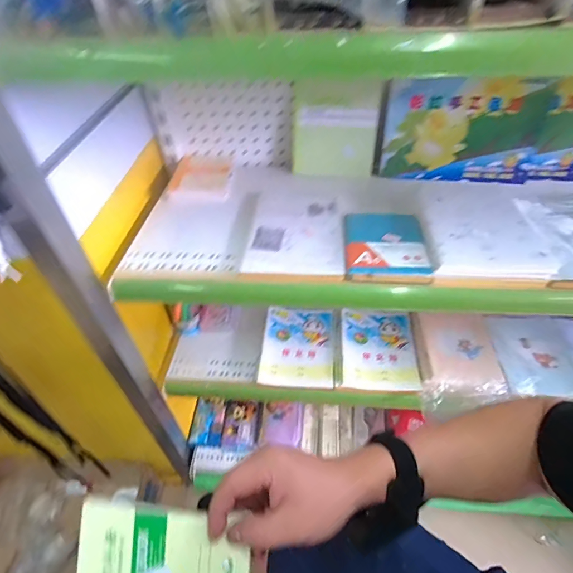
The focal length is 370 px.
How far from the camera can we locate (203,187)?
66.2 cm

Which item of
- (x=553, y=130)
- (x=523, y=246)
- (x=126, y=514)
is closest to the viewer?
(x=126, y=514)

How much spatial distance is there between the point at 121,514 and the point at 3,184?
32.5 centimetres

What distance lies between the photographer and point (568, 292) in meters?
0.466

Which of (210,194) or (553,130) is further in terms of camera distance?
(553,130)

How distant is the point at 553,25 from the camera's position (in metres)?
0.287

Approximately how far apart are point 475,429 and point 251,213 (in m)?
0.429

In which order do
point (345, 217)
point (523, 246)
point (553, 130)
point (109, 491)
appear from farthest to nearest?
point (109, 491)
point (553, 130)
point (345, 217)
point (523, 246)

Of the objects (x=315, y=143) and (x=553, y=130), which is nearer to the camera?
(x=315, y=143)

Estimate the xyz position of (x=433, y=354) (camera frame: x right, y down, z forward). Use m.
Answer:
(0.275, 0.126, 0.694)

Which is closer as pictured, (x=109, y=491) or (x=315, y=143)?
(x=315, y=143)

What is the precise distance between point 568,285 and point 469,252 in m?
0.124

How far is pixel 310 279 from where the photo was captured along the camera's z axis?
49.7 centimetres

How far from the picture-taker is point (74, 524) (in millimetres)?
909

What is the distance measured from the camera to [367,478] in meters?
0.314

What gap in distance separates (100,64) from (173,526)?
1.298ft

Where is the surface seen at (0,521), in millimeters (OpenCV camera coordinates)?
(-716, 589, 932)

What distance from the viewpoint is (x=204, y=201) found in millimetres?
636

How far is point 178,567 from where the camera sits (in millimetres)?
290

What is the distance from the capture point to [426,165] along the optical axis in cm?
67.1

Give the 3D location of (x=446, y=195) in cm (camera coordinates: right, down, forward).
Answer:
(24.5, -14.0, 57.2)

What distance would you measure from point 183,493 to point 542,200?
1.074 meters

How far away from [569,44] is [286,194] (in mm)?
430
